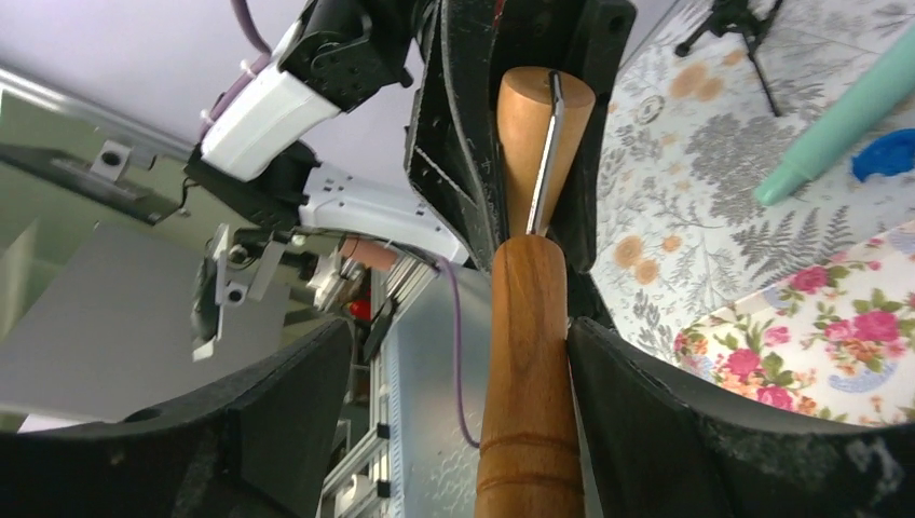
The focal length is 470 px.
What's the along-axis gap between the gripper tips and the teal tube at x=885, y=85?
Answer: About 24.1 centimeters along the axis.
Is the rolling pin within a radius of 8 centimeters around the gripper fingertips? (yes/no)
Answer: Yes.
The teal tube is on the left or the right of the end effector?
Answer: Right, I think.
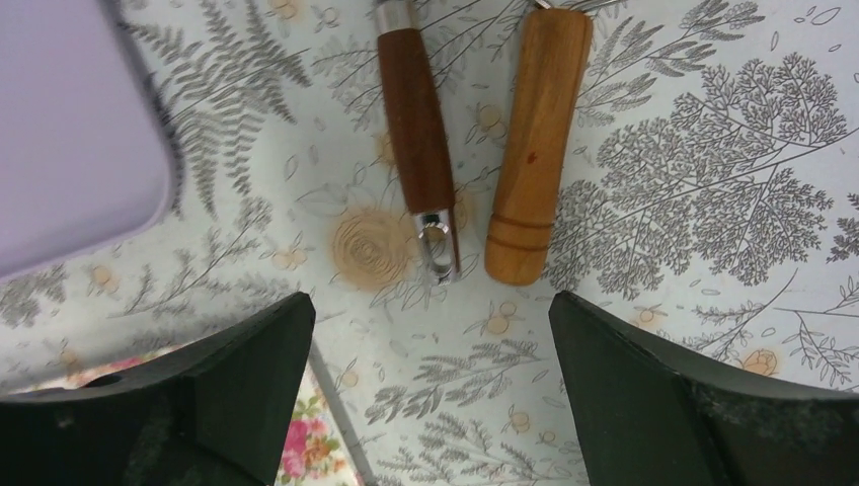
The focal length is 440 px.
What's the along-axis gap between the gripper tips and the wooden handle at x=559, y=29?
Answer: About 9.1 centimeters along the axis.
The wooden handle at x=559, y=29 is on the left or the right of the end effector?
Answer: Right, I think.
